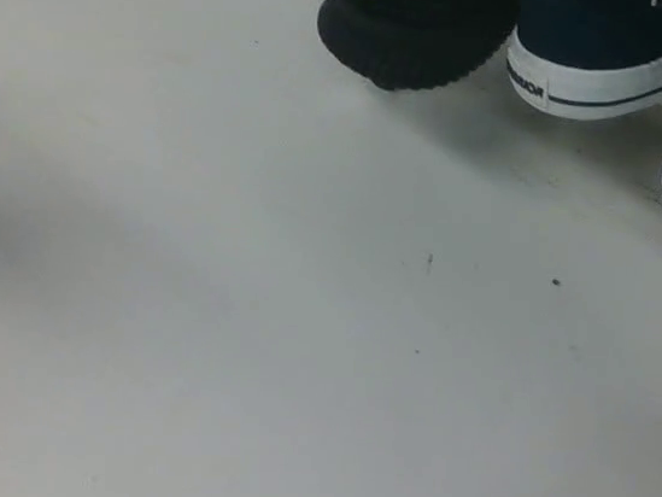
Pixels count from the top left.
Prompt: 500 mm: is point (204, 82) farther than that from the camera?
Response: Yes.

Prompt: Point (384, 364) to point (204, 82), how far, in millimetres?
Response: 262 mm.

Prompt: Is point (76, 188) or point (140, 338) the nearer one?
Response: Point (140, 338).

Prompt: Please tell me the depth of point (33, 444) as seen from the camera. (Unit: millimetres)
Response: 468 mm.

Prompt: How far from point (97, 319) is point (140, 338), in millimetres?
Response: 25 mm.

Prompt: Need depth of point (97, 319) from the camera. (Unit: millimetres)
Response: 523 mm.

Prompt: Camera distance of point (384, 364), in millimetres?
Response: 489 mm.

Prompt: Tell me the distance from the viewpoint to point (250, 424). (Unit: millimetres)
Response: 467 mm.

